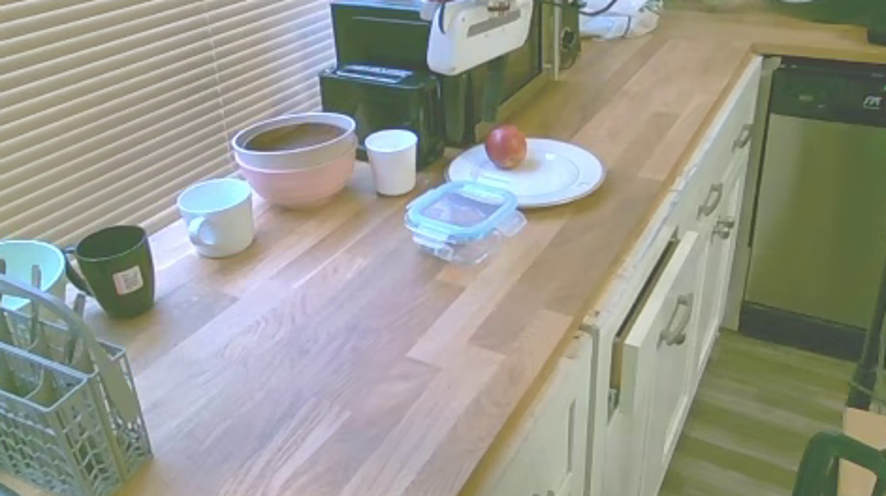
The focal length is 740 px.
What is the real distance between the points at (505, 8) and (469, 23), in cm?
6.4
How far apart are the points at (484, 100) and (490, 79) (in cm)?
3.0
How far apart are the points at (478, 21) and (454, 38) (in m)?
0.052
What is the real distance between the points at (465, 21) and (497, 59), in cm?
13.4
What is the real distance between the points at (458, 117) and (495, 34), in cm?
10.9
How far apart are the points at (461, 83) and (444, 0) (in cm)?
10.8
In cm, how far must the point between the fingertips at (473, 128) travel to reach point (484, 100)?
4.8
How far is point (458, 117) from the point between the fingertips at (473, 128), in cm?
6.2
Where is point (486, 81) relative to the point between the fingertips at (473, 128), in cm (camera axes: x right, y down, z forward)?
1.8, -6.2, 1.0
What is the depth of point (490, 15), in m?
0.862
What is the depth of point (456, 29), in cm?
81.4
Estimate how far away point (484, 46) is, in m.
0.880
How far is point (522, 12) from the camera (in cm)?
94.2
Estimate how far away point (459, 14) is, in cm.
81.3
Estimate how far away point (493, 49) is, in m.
0.903
